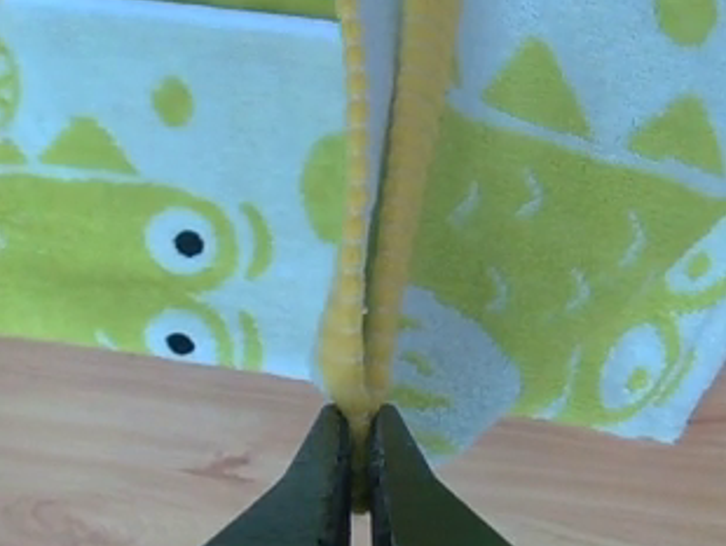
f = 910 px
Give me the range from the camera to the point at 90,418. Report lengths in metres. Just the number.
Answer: 0.324
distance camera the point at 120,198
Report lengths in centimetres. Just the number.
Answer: 28.5
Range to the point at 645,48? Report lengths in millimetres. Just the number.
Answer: 209
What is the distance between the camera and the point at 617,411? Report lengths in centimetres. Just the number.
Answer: 24.4
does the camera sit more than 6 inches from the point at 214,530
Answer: yes
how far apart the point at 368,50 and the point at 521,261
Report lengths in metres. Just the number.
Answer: 0.082
